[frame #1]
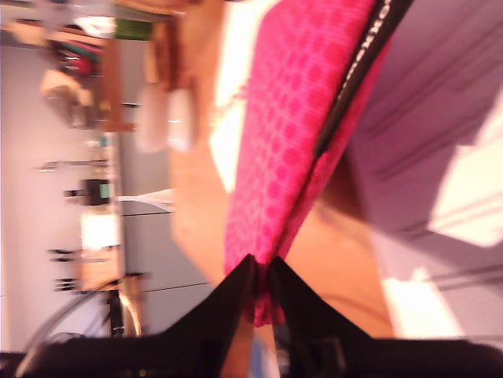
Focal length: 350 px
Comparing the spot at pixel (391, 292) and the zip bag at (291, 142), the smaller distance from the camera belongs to the zip bag at (291, 142).
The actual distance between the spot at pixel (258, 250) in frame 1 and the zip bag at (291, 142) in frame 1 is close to 3.8 cm.
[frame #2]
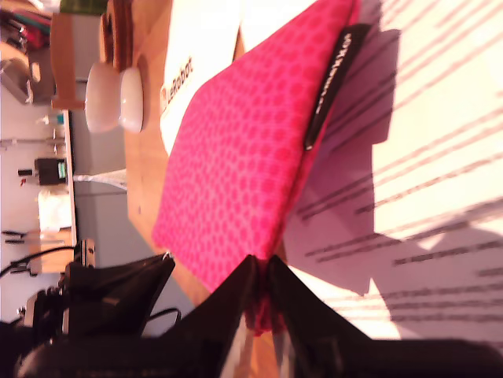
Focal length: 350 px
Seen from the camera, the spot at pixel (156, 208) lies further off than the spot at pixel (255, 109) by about 45.3 cm.
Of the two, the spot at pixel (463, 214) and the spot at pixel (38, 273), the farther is the spot at pixel (38, 273).
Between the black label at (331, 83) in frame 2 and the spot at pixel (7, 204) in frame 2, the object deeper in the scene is the spot at pixel (7, 204) in frame 2.
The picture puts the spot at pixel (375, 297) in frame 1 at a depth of 20.4 cm.
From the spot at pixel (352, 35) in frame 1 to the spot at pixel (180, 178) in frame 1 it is 75.6 cm.
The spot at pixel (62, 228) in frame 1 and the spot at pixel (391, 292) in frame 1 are 305.0 cm apart.
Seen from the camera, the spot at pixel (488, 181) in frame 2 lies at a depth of 11.3 cm.
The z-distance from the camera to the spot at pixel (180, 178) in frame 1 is 82.8 cm.
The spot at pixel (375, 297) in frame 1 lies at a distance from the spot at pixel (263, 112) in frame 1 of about 13.3 cm.
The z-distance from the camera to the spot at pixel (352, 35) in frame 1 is 10.0 cm.
